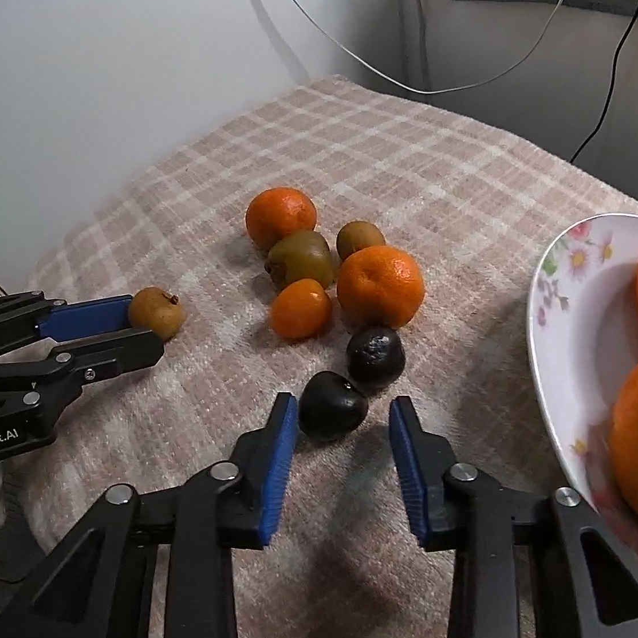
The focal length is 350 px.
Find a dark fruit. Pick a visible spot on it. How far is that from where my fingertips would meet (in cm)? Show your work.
Where the fingertips would meet: at (342, 413), depth ≈ 12.9 cm
Dark fruit: at (331, 405), depth ≈ 12.0 cm
Forward = object depth - fingertip depth = 12.0 - 12.9 = -0.9 cm
Right of the fingertips ≈ -0.4 cm
Down from the fingertips ≈ -0.6 cm
Total distance = √(forward² + right² + down²) = √((-0.9)² + (-0.4)² + (-0.6)²) = 1.2 cm
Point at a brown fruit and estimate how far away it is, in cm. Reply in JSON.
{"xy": [153, 309], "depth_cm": 15.8}
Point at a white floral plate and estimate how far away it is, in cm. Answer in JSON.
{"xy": [586, 340], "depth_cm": 12.9}
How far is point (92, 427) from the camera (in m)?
0.14
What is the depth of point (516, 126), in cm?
37.1
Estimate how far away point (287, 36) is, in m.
0.31
